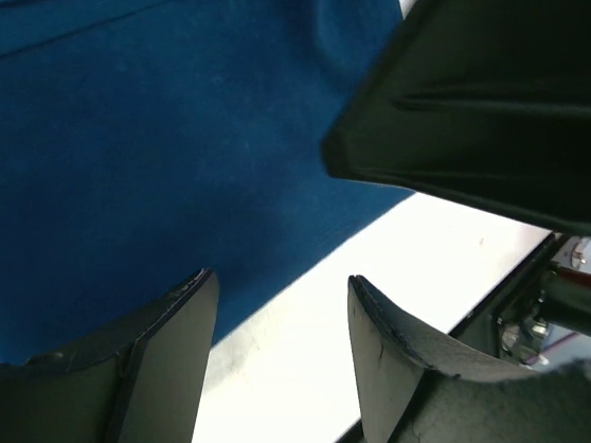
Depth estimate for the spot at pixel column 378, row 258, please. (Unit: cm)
26.3 centimetres from the camera.
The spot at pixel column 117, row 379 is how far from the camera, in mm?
Around 69 millimetres.
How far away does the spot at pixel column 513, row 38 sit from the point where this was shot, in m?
That's 0.086 metres.
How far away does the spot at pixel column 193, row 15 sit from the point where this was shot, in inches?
About 6.3 inches.
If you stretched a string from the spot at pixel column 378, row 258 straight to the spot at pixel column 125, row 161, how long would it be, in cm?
It comes to 16.6 centimetres.
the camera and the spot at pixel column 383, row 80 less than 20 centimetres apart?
Yes
